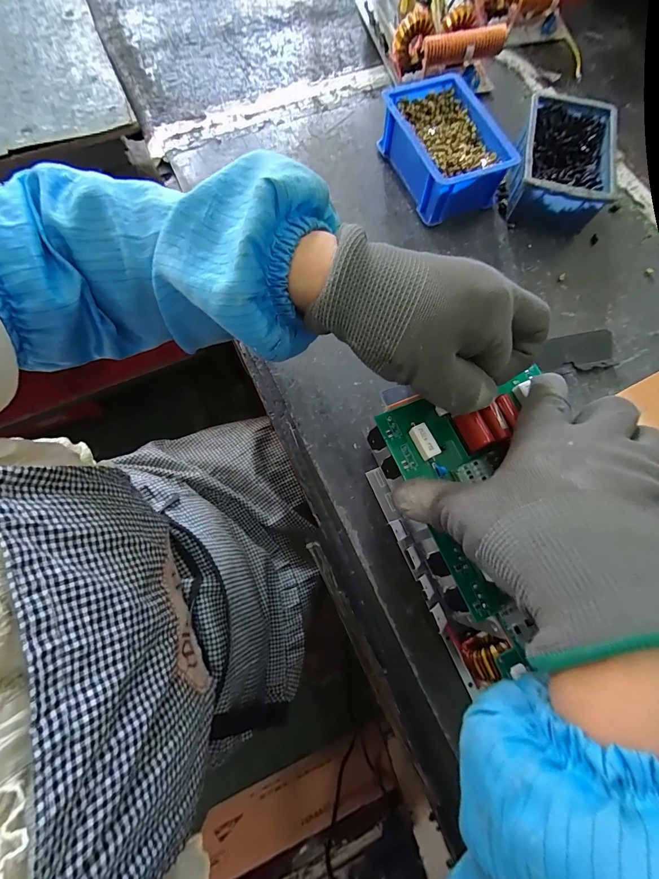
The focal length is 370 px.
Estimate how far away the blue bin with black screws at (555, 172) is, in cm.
41.9
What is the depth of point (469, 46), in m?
0.429
